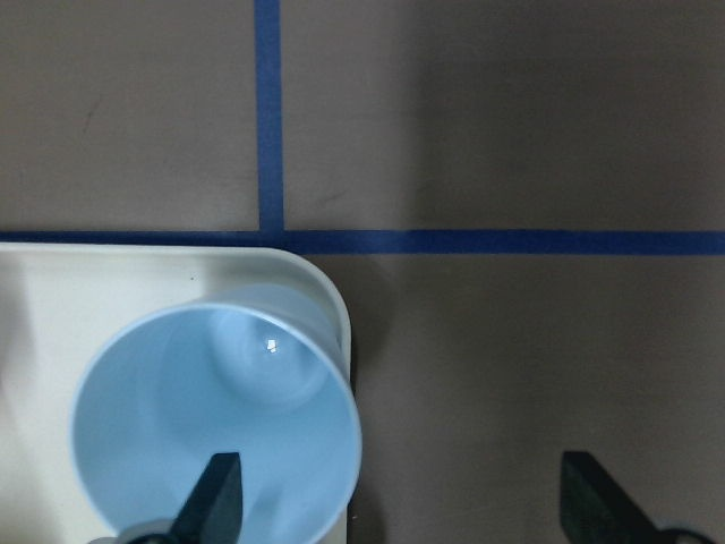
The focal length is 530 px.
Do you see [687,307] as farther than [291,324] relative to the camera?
Yes

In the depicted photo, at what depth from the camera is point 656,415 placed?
228mm

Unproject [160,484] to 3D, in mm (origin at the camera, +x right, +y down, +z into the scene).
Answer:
(-65, 66, 166)

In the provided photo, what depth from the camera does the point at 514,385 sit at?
22.5 cm

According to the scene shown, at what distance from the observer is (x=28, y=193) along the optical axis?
20.8 cm

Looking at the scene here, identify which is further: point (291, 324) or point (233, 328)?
point (233, 328)

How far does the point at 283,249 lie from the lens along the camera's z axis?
214 millimetres

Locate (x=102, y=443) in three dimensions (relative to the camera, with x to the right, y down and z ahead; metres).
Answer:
(-0.075, 0.048, 0.149)

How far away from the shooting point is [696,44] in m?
0.201

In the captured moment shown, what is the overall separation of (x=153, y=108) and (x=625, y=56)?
0.183 meters

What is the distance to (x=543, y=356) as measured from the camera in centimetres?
22.2

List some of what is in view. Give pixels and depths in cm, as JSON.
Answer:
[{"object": "tray", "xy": [114, 285], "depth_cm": 21.3}]

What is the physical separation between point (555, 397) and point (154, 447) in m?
0.160

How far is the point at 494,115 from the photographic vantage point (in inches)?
8.06

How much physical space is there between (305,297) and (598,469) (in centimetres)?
12.3

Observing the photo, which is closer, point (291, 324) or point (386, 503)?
point (291, 324)

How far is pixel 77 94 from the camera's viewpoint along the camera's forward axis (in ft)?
0.662

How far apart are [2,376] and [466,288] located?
198 mm
